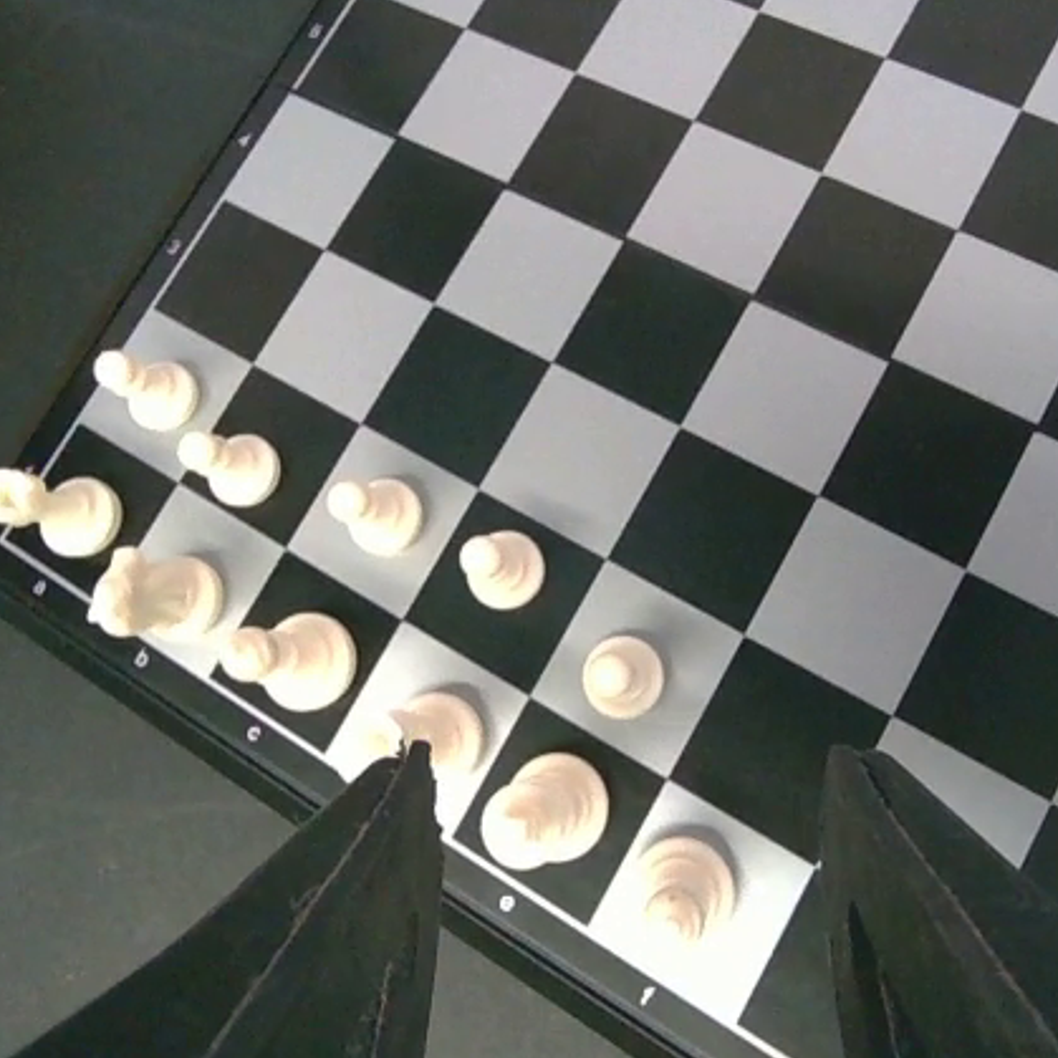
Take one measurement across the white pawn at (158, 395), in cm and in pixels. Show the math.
Physical size ≈ 2.2 cm
Edge pixels: (96, 383), (197, 403)
Size in pixels = sqrt((197 - 96)^2 + (403 - 383)^2) = 103 px
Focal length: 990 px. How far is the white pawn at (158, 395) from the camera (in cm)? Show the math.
Depth = focal length * physical size / size in pixels = 990 * 2.2 / 103 = 21.1 cm
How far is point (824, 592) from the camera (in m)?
0.19
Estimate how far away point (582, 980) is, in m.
0.18
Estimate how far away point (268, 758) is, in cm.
20.3
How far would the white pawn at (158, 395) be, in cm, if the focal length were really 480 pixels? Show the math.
Depth = focal length * physical size / size in pixels = 480 * 2.2 / 103 = 10.3 cm
